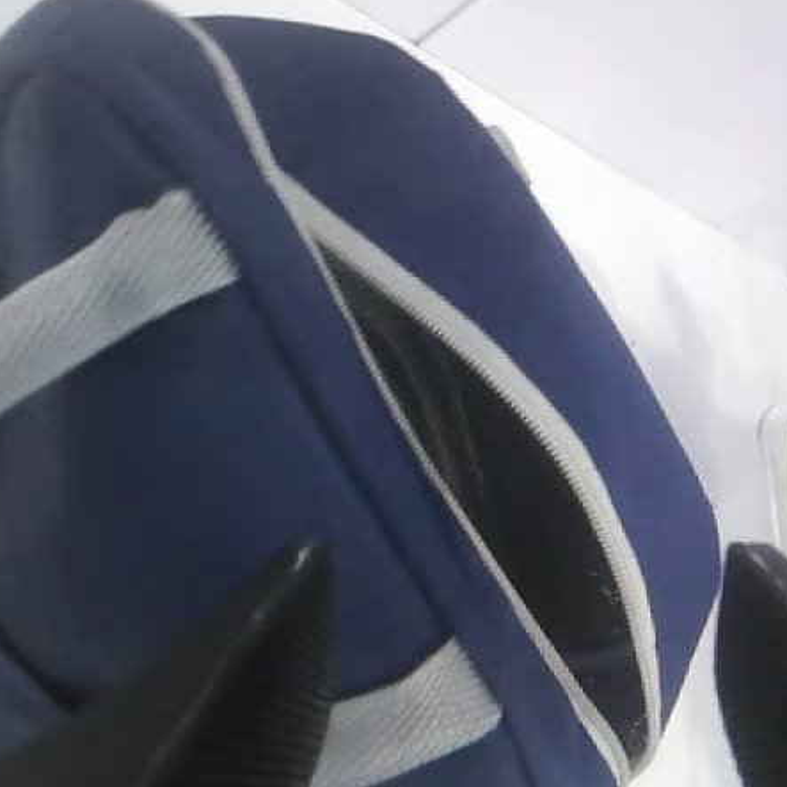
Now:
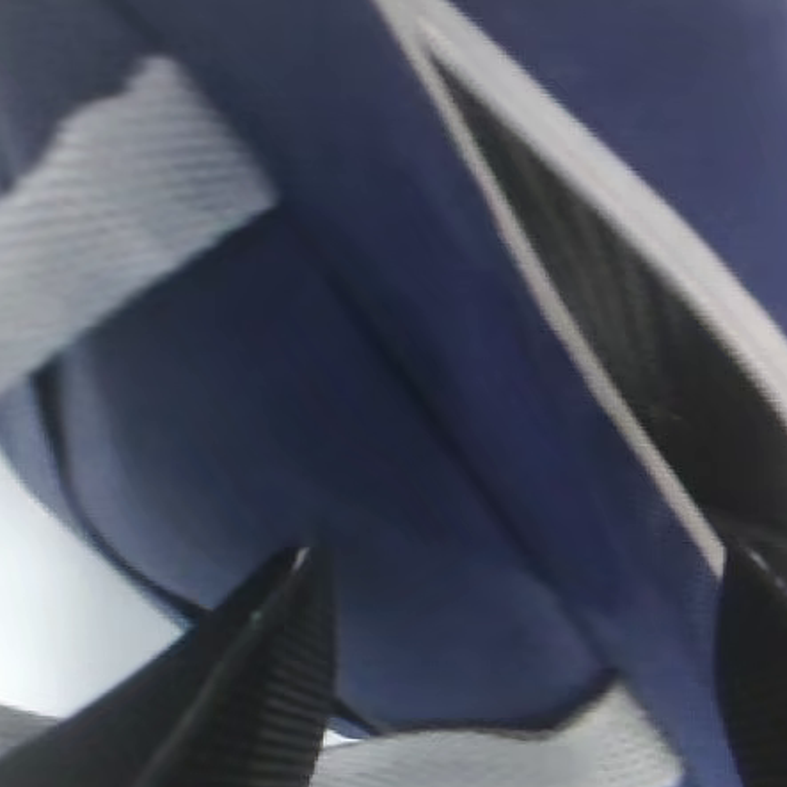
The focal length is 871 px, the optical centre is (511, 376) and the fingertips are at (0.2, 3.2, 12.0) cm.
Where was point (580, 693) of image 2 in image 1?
[421, 653]
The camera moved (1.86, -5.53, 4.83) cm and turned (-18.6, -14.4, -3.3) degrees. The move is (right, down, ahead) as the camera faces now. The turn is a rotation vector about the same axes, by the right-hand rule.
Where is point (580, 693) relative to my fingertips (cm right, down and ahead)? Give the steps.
In image 1: (421, 653)
Lens distortion: small
Without the rotation = (421, 653) rotated by (18.6, 14.4, 3.3) degrees = (635, 362)
Disparity in y = 362 − 693 = -331 px
Pixels from centre = 362 − 376 = -14 px
Depth = (focal length × move down − pixels from centre × move ahead) ÷ disparity = (871 × (-5.53) − (-14) × 4.83) ÷ (-331) = (-4816.63 − (-67.62)) ÷ (-331) = -4749.01 ÷ (-331) = 14.3 cm
Right of the camera = (x − centre x) × depth ÷ focal length = (580 − 511) × 14.3 ÷ 871 = 1.1 cm
Down from the camera = (y − centre y) × depth ÷ focal length = (693 − 376) × 14.3 ÷ 871 = 5.2 cm
From the fingertips = (right, down, depth) − fingertips = (1.1, 5.2, 14.3) − (0.2, 3.2, 12.0) = (0.9, 2.0, 2.3) cm
Between the fingers? no
